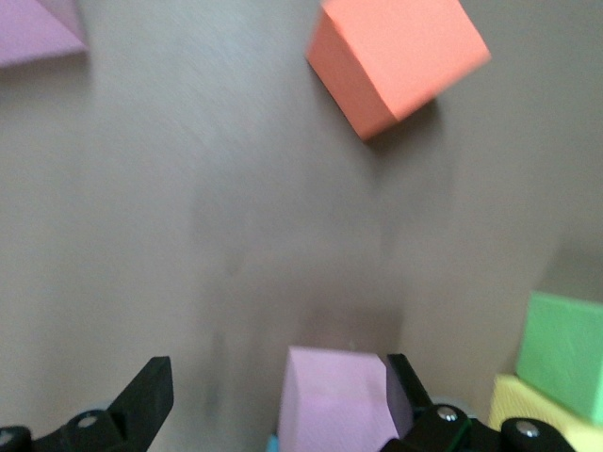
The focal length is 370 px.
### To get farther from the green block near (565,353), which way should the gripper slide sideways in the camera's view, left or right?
left

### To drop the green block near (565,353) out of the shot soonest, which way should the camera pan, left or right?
left

